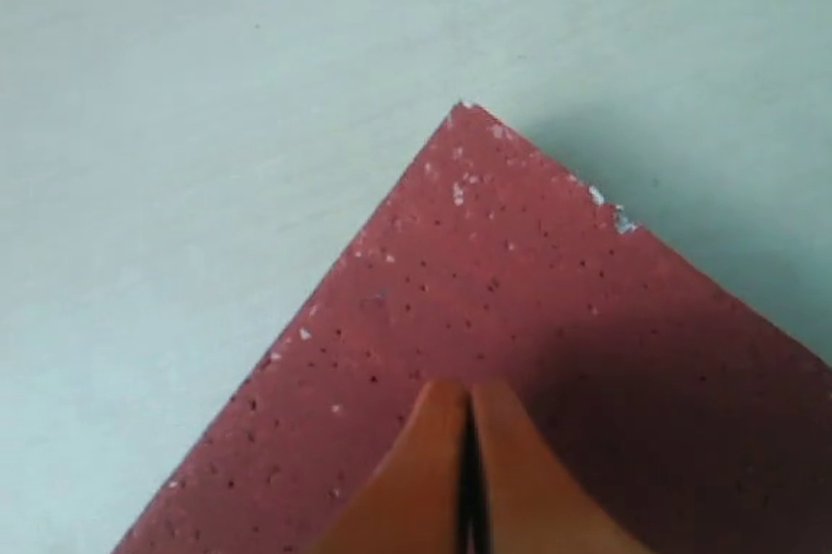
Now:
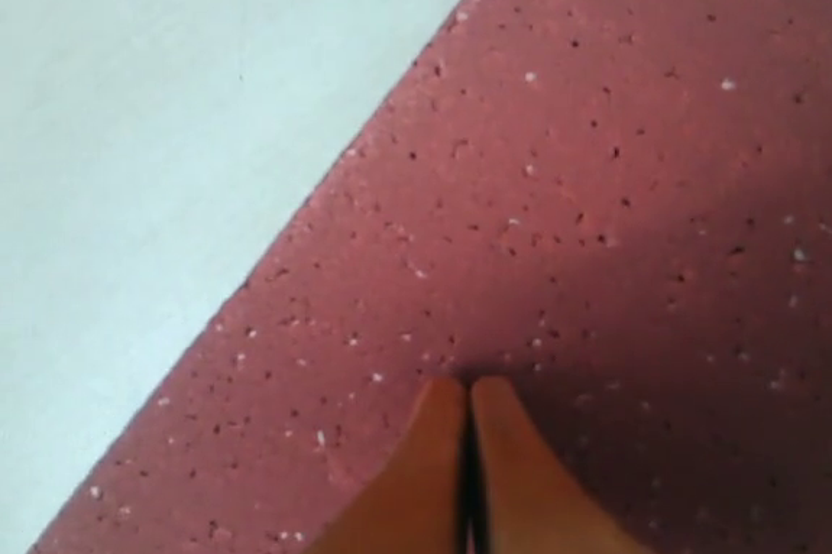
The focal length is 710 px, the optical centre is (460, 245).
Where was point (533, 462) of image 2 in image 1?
on the gripper
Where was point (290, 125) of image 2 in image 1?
[291, 69]
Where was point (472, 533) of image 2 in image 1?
on the gripper
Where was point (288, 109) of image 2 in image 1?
[293, 56]
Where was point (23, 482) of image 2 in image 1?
out of view
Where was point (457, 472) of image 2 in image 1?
on the gripper
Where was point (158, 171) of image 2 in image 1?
[162, 73]
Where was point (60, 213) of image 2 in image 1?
[58, 83]
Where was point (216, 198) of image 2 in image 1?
[207, 111]
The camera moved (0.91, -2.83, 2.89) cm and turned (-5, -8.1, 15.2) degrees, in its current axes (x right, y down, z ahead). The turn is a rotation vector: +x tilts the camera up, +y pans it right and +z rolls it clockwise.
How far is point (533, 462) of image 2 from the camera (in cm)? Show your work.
Same point in image 1: it moves with the camera, so can't triangulate
Depth ≈ 8.8 cm
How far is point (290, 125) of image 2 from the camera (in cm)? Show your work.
Same point in image 1: (291, 69)
Lens distortion: small
With the camera's turn undone = (291, 69) rotated by (5, 8.1, -15.2) degrees = (343, 46)
Disparity in y = 46 - 125 = -79 px
Pixels from centre = 46 - 245 = -199 px
Depth = (focal length · move down - pixels from centre · move ahead) / disparity = (710 · (-2.83) - (-199) · 2.89) / (-79) = (-2009.3 - (-575.11)) / (-79) = -1434.19 / (-79) = 18.2 cm
